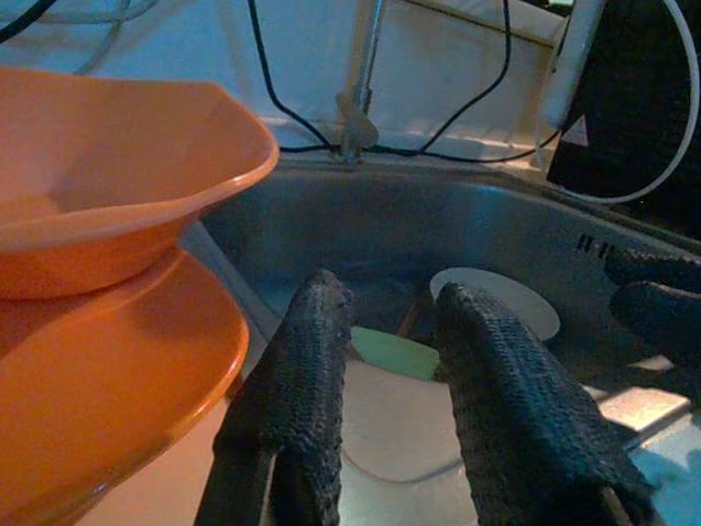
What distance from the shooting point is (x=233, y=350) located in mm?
147

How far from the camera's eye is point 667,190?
54.4 cm

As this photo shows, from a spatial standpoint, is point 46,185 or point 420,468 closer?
point 420,468

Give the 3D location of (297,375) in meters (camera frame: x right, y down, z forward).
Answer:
(-0.008, 0.017, 0.067)

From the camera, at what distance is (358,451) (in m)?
0.15

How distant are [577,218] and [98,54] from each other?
57.2 cm

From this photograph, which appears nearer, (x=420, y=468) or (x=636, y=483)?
(x=636, y=483)

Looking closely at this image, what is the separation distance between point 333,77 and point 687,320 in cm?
51.4

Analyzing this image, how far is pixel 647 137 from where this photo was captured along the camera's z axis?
21.92 inches

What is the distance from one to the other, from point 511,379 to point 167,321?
145 millimetres

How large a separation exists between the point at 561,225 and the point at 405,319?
24.2 cm

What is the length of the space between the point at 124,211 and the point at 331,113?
495 millimetres

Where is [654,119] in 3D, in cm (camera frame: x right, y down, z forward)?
(37.9, -18.0, 54.9)

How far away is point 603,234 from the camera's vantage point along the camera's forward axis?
0.54m

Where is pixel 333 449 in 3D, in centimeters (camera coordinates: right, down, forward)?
(-0.2, 2.6, 6.2)

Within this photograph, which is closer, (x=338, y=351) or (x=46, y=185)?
(x=338, y=351)

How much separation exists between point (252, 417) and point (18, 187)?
23.2cm

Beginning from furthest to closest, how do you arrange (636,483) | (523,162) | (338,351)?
(523,162) → (338,351) → (636,483)

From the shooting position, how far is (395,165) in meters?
0.60

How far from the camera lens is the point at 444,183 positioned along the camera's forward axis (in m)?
0.61

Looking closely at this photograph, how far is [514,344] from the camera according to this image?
7.1 centimetres

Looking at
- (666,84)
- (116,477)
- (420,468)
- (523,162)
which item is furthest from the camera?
(523,162)

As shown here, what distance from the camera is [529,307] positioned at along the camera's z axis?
1.911 feet
